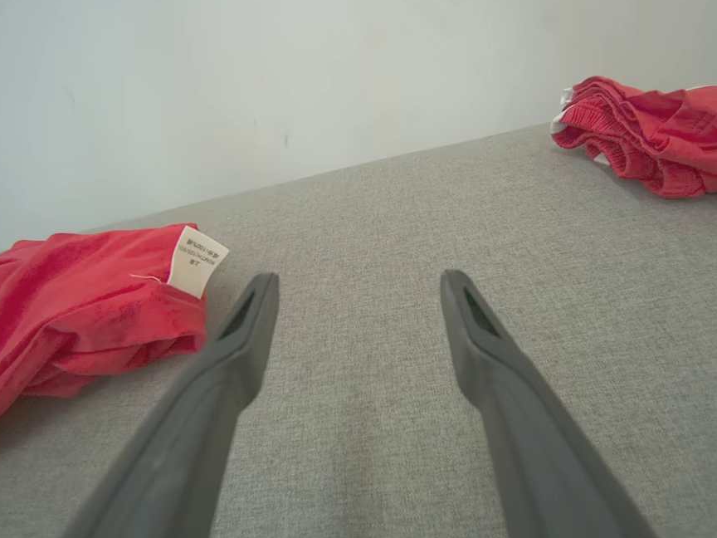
Suppose I mirror this picture across its vertical axis. Would the red garment @ [695, 140] then appear on the right or left? Answer in JSON.
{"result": "left"}
Suppose the left side of the image were blacked out. Would the red garment @ [695, 140] be hidden? Answer in JSON.
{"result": "no"}
